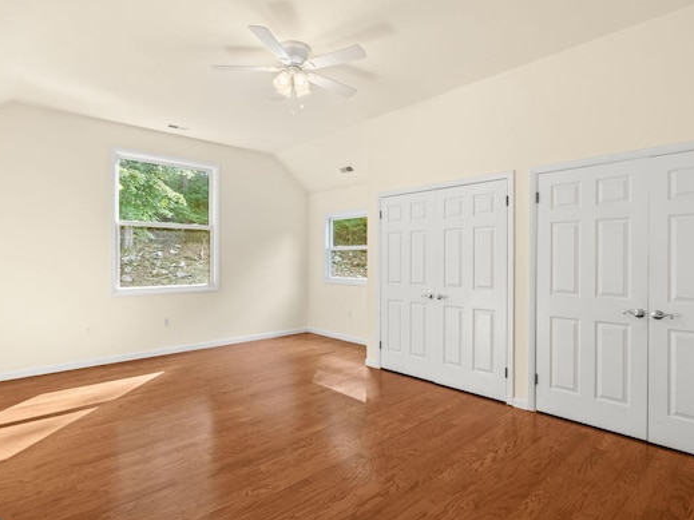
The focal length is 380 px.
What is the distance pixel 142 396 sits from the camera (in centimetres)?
363

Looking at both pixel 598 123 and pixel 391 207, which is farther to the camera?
pixel 391 207

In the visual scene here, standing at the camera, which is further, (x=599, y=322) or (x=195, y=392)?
(x=195, y=392)

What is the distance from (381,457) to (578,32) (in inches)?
132

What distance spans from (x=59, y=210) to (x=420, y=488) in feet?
15.6

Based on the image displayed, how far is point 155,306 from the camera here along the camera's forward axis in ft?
16.8

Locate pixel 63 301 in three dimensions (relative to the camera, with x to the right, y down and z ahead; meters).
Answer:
(-3.32, 0.49, 4.40)

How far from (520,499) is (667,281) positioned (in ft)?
5.99

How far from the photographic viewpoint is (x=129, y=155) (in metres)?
4.91

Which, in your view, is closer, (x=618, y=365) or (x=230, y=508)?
(x=230, y=508)

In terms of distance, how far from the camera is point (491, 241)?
365 centimetres

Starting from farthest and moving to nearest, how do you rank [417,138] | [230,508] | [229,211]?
1. [229,211]
2. [417,138]
3. [230,508]

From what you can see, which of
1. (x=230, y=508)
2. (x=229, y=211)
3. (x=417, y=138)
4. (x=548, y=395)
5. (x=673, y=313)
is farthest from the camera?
(x=229, y=211)

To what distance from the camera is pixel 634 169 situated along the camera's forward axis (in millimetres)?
2870

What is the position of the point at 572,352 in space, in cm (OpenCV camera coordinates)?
(182, 75, 316)

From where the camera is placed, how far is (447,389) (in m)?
3.91

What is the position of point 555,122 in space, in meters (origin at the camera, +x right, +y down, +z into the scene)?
(1.72, -1.14, 3.24)

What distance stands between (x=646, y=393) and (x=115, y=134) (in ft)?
19.7

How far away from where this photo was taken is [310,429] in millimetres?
2935

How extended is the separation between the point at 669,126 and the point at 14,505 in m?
4.63

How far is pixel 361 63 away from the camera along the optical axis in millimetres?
3309

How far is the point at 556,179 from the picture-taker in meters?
3.24

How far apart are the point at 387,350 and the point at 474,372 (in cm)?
111
